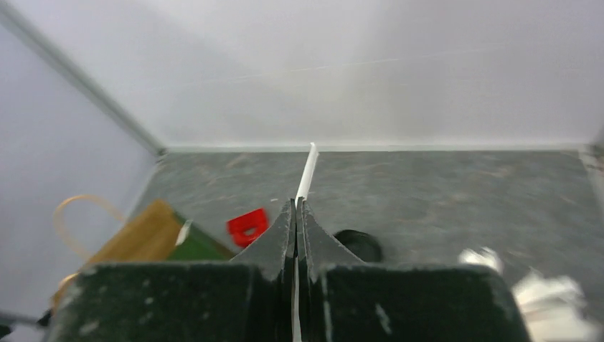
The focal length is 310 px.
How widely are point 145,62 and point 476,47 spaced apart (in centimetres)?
71.8

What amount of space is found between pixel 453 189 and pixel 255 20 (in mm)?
518

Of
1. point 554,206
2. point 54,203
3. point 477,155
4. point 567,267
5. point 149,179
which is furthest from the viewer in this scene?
point 149,179

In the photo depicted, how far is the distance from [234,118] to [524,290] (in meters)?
0.72

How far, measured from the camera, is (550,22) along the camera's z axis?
0.46m

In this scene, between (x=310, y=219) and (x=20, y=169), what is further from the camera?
(x=20, y=169)

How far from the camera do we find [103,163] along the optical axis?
922 millimetres

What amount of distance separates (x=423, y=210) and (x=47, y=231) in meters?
0.93

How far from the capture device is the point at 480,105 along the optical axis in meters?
0.60

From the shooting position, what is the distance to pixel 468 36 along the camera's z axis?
50.6 cm

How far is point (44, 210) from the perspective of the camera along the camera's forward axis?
0.79m

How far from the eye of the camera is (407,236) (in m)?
0.61

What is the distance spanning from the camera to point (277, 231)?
103mm

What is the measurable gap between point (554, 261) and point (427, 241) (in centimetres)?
19.6

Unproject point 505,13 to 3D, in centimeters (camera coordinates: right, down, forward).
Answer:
(30.6, -23.7, 46.4)

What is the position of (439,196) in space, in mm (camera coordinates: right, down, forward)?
(285, 52, 642)

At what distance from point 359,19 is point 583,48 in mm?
346

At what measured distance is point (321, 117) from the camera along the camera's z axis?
756mm

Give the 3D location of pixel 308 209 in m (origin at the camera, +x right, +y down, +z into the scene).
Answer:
(0.003, 0.016, 0.130)

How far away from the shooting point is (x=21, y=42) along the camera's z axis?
73.2cm

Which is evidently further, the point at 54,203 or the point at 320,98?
the point at 54,203

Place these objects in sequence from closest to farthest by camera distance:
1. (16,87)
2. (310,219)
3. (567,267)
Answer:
1. (310,219)
2. (567,267)
3. (16,87)

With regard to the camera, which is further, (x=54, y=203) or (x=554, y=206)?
(x=54, y=203)
